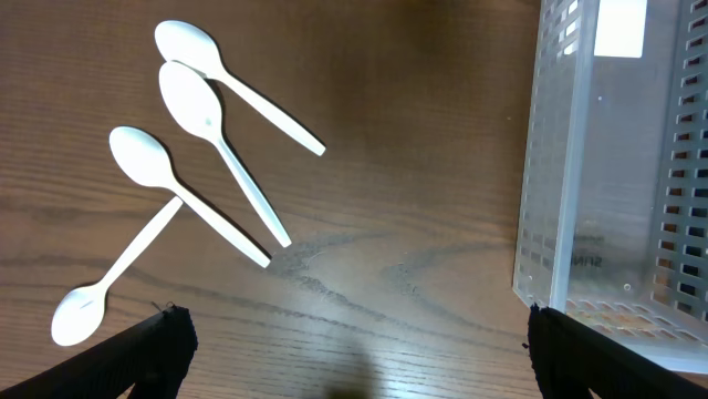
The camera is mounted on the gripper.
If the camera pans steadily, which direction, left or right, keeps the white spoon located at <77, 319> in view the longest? Left.
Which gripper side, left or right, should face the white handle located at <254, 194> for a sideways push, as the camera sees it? Left.
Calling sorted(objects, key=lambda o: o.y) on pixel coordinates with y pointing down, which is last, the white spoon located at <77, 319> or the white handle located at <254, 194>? The white spoon.
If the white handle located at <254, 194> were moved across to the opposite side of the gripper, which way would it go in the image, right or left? Right.
